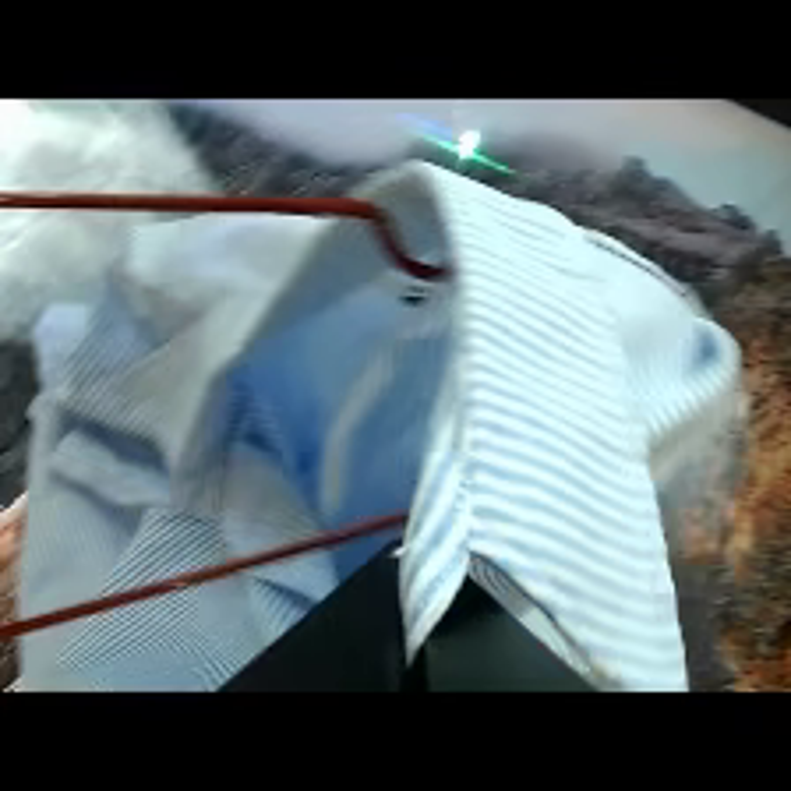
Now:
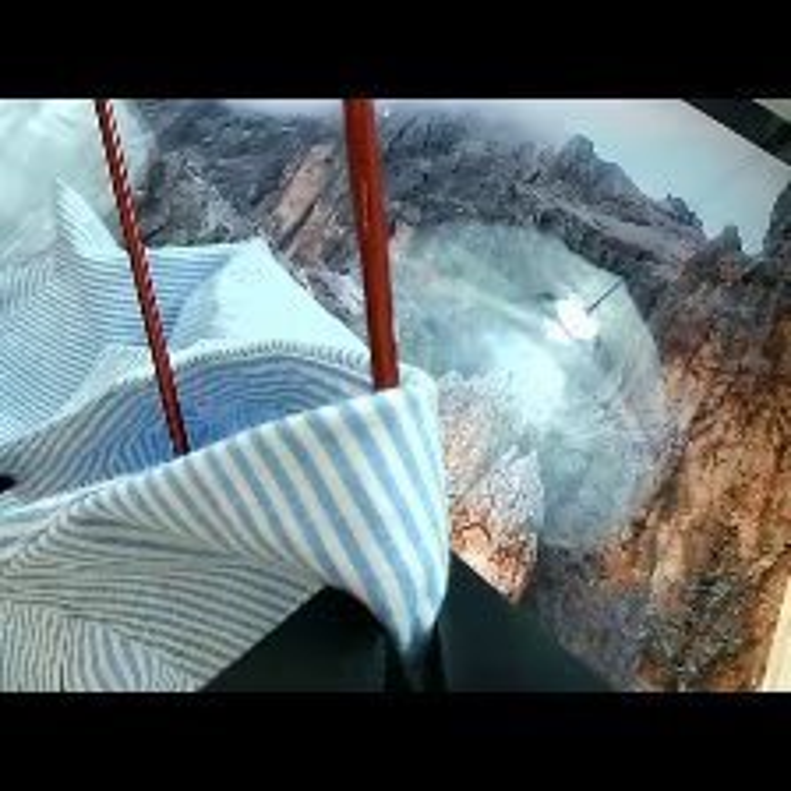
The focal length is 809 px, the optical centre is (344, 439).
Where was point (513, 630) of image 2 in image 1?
on the gripper
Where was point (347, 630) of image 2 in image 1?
on the gripper
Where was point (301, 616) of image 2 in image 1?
on the gripper
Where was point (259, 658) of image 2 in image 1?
on the gripper
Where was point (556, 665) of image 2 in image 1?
on the gripper
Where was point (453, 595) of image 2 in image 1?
on the gripper
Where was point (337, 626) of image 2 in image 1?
on the gripper
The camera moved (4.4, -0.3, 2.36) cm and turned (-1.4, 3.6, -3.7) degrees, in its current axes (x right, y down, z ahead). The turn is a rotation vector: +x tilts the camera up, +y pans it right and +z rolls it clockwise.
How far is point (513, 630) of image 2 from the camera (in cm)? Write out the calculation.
Match in image 1: it moves with the camera, so can't triangulate
Depth by eye ≈ 12.2 cm
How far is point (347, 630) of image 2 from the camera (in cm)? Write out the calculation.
Match in image 1: it moves with the camera, so can't triangulate
Depth by eye ≈ 12.1 cm
